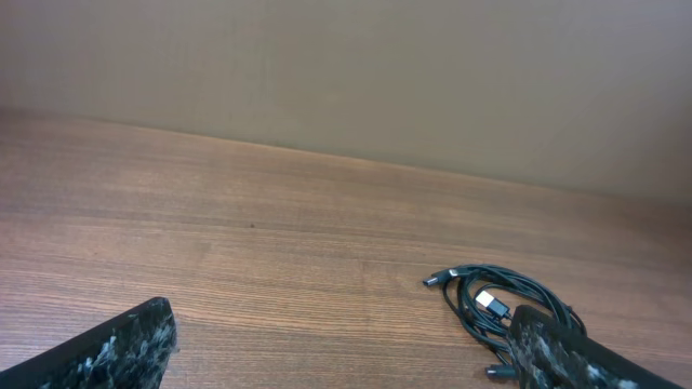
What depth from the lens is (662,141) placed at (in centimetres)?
67.4

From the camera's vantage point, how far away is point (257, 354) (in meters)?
0.270

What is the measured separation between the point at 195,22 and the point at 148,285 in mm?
401

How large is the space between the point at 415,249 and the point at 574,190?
1.537 feet

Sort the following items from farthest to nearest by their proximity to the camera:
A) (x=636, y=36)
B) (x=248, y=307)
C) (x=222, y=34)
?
(x=636, y=36) > (x=222, y=34) > (x=248, y=307)

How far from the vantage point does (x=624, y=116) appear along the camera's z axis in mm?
642

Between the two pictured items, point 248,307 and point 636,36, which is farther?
point 636,36

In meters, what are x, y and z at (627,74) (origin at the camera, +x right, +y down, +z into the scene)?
(0.485, -0.210, 0.599)

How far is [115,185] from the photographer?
427 mm

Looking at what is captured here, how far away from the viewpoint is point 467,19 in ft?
1.771

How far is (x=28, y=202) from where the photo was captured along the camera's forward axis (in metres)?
0.371

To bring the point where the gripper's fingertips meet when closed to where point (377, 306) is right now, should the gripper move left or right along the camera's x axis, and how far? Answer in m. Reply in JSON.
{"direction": "right", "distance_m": 0.031}

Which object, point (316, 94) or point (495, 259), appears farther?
point (316, 94)

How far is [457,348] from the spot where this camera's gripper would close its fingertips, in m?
0.259

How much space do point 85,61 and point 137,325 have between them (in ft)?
2.048

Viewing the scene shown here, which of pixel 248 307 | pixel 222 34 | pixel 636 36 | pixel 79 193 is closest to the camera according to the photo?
pixel 248 307

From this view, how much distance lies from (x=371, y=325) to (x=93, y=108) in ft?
1.876

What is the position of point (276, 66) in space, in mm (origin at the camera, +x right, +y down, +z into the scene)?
(-113, -206, 559)

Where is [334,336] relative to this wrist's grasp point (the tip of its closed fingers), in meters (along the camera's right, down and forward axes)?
(-0.010, 0.087, 0.203)

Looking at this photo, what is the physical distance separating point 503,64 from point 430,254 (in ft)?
1.192

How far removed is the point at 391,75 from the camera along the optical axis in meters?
0.577

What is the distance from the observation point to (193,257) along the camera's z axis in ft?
1.135

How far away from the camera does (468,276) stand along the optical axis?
38.3cm

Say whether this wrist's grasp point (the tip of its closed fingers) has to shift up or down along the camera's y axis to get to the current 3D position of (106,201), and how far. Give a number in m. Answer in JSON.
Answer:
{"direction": "up", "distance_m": 0.027}

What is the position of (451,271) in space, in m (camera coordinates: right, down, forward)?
(0.114, 0.083, 0.382)

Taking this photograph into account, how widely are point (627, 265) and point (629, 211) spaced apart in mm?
238

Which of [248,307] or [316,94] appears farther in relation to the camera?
[316,94]
